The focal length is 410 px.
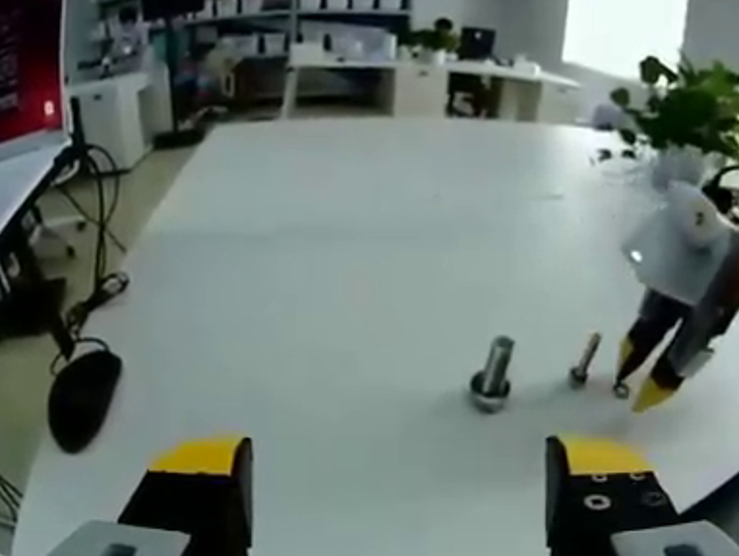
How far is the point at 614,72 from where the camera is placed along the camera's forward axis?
2935mm

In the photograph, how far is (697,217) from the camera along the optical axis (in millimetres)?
195

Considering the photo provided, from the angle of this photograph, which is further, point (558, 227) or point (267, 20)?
point (267, 20)

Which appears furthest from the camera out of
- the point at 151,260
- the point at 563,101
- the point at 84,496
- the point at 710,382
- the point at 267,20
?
the point at 267,20

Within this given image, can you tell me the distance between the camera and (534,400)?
1.109 feet

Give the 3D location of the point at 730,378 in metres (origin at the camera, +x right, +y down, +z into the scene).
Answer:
(0.413, 0.124, 0.326)

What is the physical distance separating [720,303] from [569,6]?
4.704 m

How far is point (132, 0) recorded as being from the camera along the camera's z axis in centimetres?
388.9

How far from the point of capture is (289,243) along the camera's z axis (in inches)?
21.86

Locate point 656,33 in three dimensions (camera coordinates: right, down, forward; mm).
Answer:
(2341, -1984, 2297)

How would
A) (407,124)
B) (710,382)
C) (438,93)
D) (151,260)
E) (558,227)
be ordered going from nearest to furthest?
1. (710,382)
2. (151,260)
3. (558,227)
4. (407,124)
5. (438,93)

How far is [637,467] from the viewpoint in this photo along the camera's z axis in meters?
0.077

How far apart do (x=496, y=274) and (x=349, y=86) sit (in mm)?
4684

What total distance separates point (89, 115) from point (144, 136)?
2.245 feet

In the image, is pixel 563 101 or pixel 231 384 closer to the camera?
pixel 231 384

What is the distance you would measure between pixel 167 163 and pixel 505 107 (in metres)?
3.034

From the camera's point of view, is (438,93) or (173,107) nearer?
(438,93)

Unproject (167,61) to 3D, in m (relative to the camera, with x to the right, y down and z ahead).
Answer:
(-1.951, -2.014, 3.150)

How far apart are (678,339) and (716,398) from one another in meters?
0.160

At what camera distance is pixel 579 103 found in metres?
3.245

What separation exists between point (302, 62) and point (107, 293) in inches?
104.00

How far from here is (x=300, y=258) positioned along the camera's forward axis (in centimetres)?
52.4

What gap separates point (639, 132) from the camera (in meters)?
0.800
